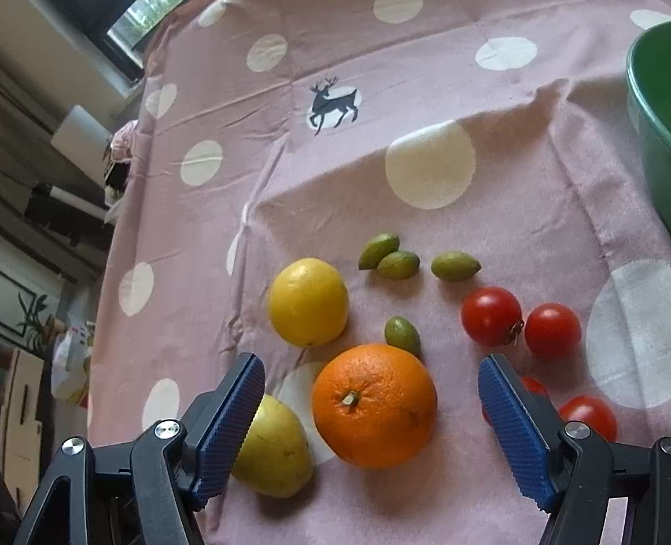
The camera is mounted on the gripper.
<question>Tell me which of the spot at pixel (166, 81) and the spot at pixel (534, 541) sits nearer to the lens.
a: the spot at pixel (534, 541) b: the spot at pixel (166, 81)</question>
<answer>a</answer>
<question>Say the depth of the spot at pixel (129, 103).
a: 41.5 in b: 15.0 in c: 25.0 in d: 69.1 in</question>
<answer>a</answer>
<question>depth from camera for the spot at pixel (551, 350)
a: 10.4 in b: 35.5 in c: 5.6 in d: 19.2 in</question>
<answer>c</answer>
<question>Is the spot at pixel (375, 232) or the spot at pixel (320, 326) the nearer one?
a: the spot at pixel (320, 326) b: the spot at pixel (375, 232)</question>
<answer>a</answer>
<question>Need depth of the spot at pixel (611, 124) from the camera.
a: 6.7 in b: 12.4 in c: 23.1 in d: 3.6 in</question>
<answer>a</answer>
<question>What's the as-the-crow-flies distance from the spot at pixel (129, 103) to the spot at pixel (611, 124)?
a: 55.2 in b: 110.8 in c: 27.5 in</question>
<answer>a</answer>
